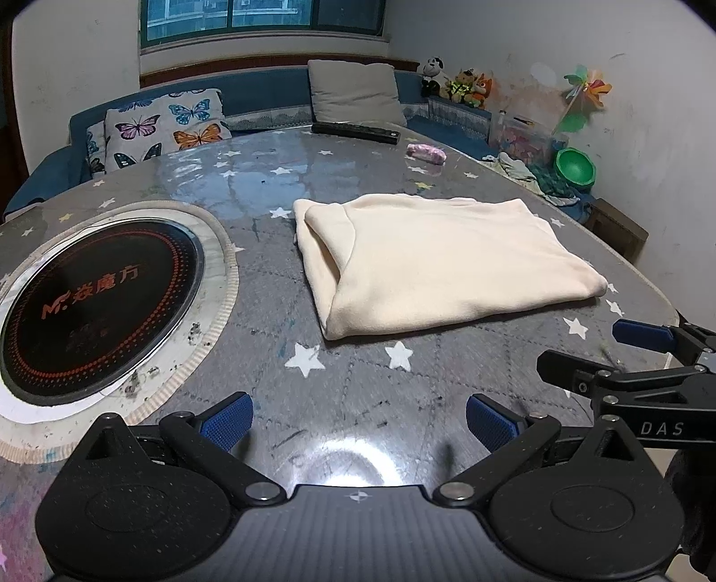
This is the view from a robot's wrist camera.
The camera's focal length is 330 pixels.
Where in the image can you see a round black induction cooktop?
x=95, y=304
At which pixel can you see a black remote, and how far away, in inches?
x=355, y=132, 21.2 inches
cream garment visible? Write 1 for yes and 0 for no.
1
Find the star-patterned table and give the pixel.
x=358, y=403
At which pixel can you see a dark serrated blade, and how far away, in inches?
I can't answer that: there isn't a dark serrated blade in the photo.
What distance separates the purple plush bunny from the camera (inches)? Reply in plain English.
This image doesn't seem to have a purple plush bunny in it.
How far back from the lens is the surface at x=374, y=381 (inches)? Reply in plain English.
Roughly 7.6 inches.
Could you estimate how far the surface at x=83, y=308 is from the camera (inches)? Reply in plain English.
That's 8.3 inches.
